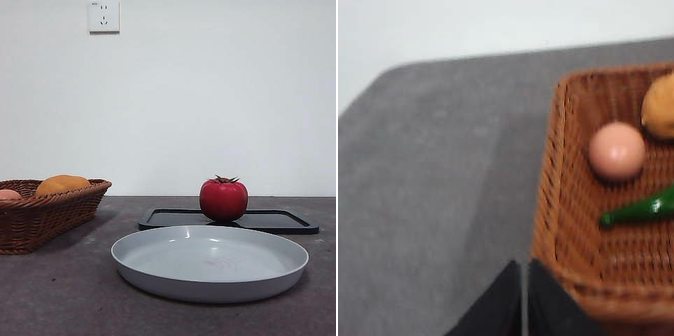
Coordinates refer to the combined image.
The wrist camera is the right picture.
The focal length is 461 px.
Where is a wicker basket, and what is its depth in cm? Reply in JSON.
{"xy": [570, 255], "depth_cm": 25.1}
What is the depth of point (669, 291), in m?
0.196
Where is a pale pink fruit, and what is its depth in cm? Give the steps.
Position in the image: (618, 150)
Endpoints: (587, 152), (646, 152)
Apparent size = 646 - 587 = 59 px
Physical size ~ 4.3 cm
Distance from the camera = focal length * physical size / apparent size = 461 * 4.3 / 59 = 33.6 cm
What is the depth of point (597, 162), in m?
0.341
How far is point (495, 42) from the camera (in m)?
0.720
